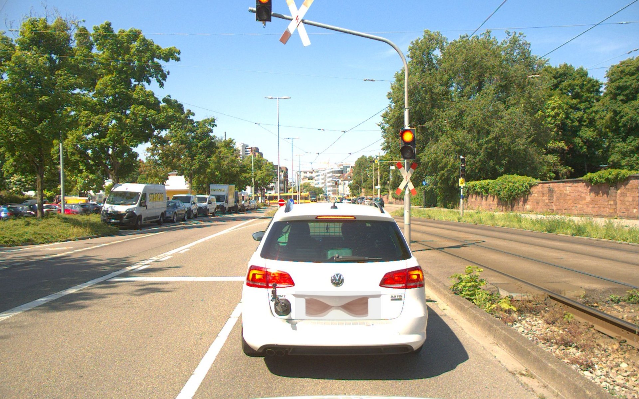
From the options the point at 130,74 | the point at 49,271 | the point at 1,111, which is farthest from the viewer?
the point at 130,74

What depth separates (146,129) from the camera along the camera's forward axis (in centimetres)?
3486

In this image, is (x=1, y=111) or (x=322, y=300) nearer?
(x=322, y=300)

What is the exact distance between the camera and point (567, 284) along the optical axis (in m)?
8.33

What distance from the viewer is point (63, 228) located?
23186mm

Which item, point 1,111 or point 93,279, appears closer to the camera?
point 93,279

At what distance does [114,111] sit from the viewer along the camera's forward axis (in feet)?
113

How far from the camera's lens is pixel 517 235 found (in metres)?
18.8

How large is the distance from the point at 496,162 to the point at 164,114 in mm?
32174

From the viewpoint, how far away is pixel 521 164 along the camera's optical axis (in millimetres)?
55638

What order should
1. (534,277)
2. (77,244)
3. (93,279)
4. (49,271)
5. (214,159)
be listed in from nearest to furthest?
(534,277)
(93,279)
(49,271)
(77,244)
(214,159)

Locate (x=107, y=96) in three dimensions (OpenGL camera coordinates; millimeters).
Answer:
(-12672, 5563, -31320)

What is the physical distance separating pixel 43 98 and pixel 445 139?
38640mm

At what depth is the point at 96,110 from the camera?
3374 centimetres

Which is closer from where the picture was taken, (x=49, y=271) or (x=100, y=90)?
(x=49, y=271)

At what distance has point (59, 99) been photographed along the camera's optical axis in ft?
77.5

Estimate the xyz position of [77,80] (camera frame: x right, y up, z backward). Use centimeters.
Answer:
(-1162, 518, -2526)

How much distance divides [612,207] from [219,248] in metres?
20.0

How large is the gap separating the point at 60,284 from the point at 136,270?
6.06ft

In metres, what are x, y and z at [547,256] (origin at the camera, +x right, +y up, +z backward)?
(5.04, -1.29, -12.14)

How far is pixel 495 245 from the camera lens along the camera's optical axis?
49.7ft

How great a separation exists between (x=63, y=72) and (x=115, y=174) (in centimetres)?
1017

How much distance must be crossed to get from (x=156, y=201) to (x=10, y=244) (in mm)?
13102
